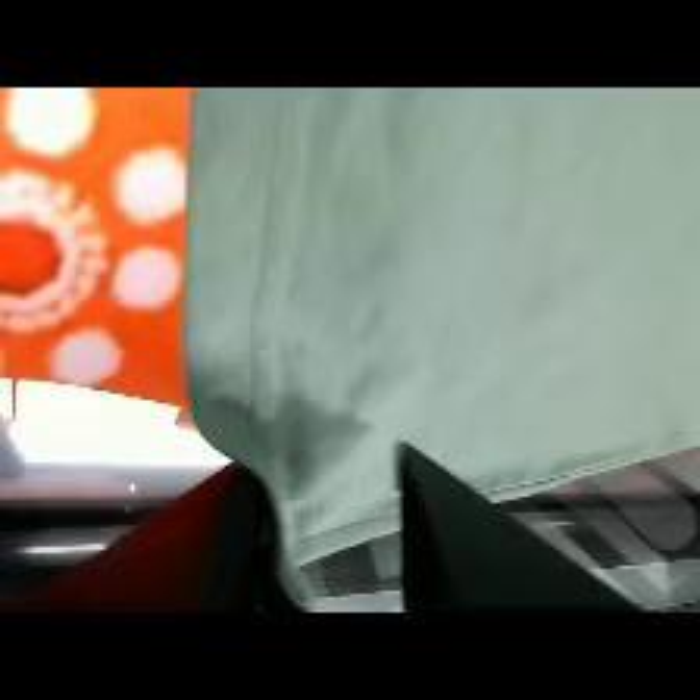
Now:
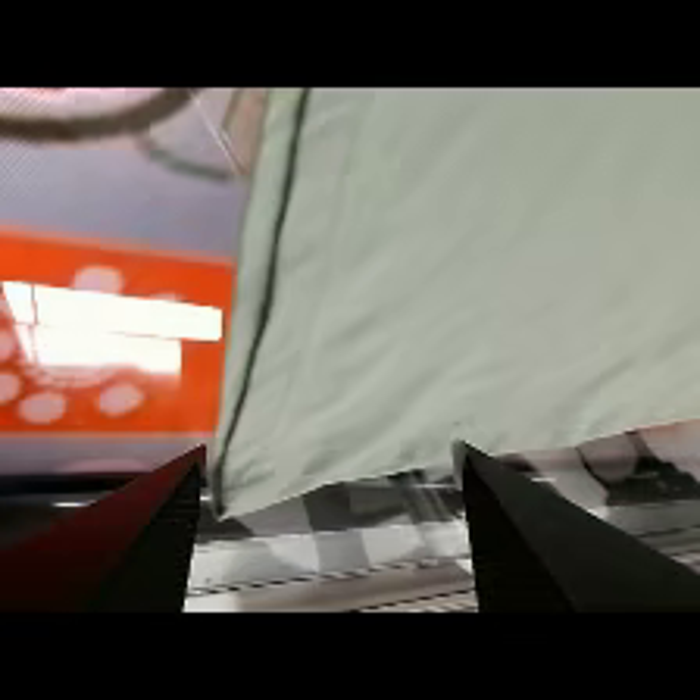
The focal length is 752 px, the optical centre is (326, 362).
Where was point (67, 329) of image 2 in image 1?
out of view
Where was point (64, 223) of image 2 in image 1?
out of view
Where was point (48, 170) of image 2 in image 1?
out of view
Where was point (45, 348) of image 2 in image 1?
out of view
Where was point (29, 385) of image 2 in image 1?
out of view
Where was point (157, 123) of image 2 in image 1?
out of view
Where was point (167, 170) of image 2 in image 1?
out of view
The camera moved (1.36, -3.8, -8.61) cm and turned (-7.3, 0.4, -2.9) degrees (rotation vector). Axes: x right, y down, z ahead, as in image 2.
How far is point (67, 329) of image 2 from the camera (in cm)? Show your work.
Same point in image 1: out of view, so can't triangulate
Depth by eye ≈ 22.4 cm
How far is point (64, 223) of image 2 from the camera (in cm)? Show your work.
Same point in image 1: out of view, so can't triangulate
Depth by eye ≈ 19.7 cm
